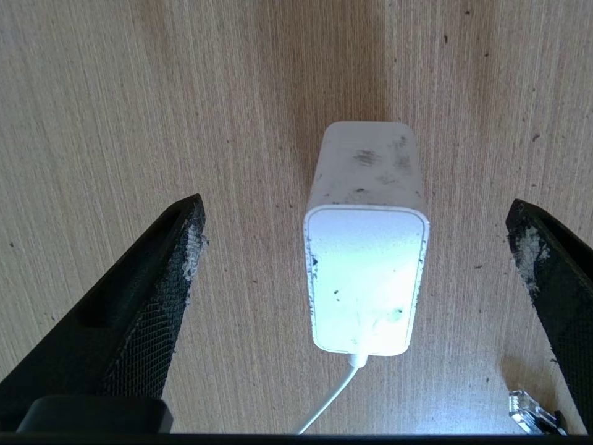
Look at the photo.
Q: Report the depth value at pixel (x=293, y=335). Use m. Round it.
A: ~0.20 meters
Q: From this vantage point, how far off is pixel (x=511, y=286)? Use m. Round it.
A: ~0.17 meters
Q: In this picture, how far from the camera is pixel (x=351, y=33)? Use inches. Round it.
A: ~6 inches
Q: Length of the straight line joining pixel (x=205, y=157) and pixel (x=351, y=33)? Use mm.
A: ~79 millimeters
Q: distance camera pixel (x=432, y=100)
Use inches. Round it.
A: ~6 inches
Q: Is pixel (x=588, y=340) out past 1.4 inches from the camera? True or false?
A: True
